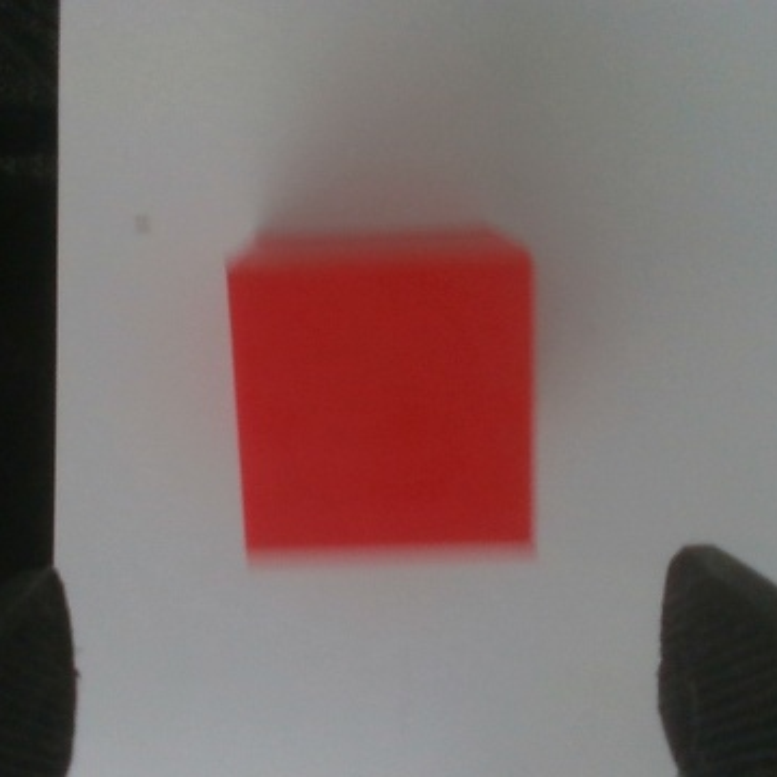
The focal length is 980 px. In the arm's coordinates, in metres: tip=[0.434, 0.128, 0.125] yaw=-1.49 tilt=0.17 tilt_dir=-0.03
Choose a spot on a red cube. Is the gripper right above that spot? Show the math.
Red cube: at (385, 398)
Where the gripper would land: (359, 520)
Offset right in the image ≈ 0.005 m
Offset up in the image ≈ 0.021 m
Image right, in the arm's axes = (cos(yaw), sin(yaw)) = (cos(-1.49), sin(-1.49)) = (0.081, -0.997)
Image up, in the arm's axes = (-sin(yaw), cos(yaw)) = (0.997, 0.081)
Move = offset right * image right + offset up * image up = 0.005 * (0.081, -0.997) + 0.021 * (0.997, 0.081) = (0.021, -0.003) m
Target = tip + move = (0.434, 0.128) + (0.021, -0.003) = (0.455, 0.125) m
Distance to move = sqrt(0.021^2 + (-0.003)^2) = 0.021 m
Lined up (within 0.02 m)? 0.021 >= 0.02, so no
